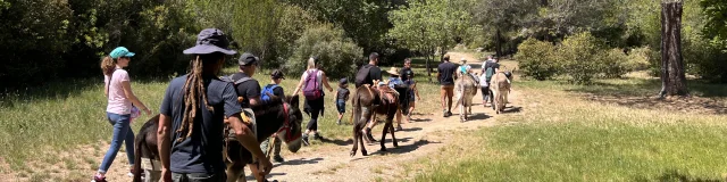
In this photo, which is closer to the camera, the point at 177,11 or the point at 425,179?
the point at 425,179

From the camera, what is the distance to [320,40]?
2808cm

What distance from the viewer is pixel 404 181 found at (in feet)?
23.1

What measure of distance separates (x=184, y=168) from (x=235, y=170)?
5.06 feet

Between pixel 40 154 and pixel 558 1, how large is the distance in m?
38.0

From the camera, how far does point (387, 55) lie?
1688 inches

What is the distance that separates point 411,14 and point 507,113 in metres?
18.3

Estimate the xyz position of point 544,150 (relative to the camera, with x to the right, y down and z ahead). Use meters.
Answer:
(3.10, 1.02, 8.90)

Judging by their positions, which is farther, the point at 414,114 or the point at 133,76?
the point at 133,76

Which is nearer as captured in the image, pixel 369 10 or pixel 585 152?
pixel 585 152

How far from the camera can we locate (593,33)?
40594 mm

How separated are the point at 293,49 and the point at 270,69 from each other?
69.5 inches

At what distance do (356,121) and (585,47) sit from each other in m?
21.9

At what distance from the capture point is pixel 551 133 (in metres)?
10.7

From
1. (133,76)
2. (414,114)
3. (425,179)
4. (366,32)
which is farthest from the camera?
(366,32)

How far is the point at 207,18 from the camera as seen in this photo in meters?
29.2

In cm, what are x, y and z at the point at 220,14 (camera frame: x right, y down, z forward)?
(-794, -427, 2895)

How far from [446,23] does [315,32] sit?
8317 millimetres

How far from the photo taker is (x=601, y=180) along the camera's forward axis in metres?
6.83

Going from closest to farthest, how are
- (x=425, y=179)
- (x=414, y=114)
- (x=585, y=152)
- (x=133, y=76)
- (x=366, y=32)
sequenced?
(x=425, y=179), (x=585, y=152), (x=414, y=114), (x=133, y=76), (x=366, y=32)

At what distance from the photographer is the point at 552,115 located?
14.3 m

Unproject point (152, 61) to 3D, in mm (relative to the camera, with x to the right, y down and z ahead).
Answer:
(-9319, -1281, 22984)

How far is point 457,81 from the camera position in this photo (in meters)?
13.5
